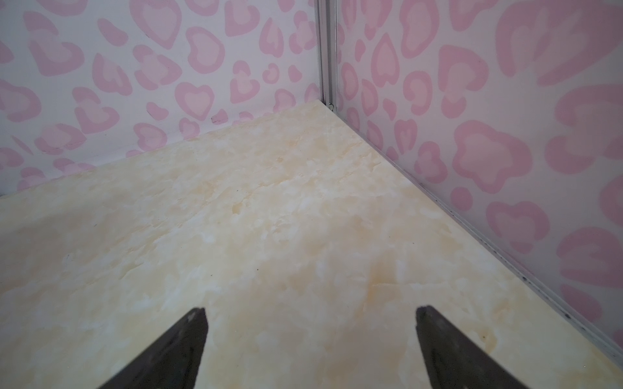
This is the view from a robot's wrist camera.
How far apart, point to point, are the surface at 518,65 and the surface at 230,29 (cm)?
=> 44.2 cm
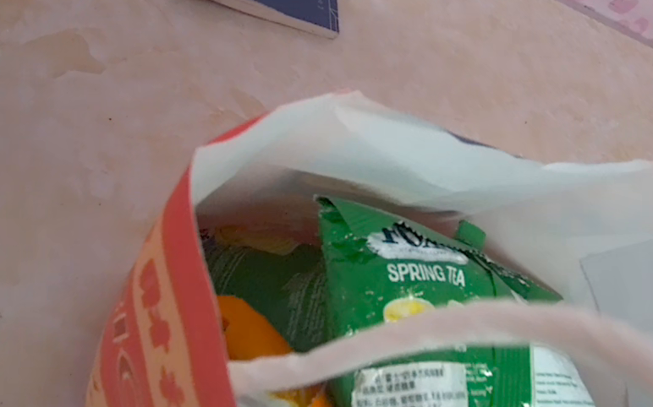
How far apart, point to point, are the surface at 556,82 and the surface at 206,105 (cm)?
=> 39.1 cm
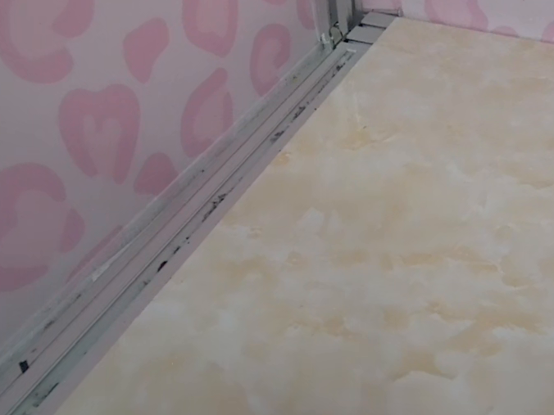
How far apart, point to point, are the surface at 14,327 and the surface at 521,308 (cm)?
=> 27.1 cm
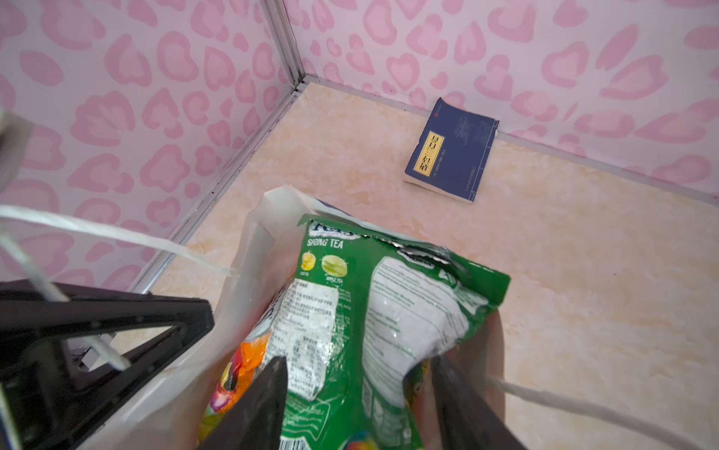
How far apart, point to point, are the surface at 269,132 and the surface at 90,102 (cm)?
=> 29.3 cm
